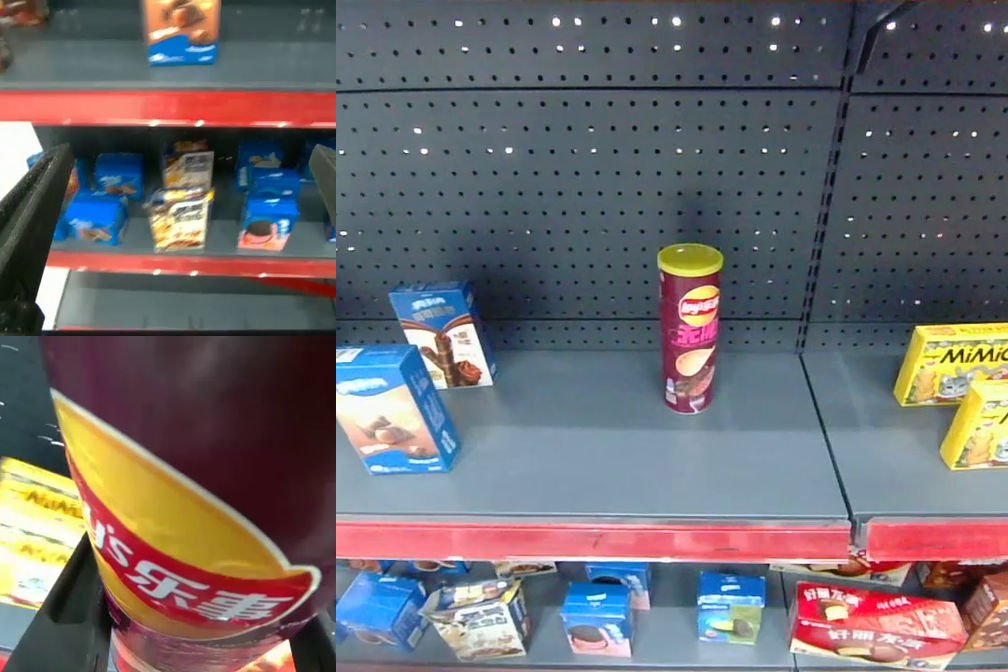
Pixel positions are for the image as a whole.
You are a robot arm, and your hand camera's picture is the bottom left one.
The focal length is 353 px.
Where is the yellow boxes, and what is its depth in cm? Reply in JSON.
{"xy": [28, 539], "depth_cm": 33.8}
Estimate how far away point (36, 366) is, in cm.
45.0
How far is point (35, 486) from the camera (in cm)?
41.6
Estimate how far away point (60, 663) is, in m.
0.073
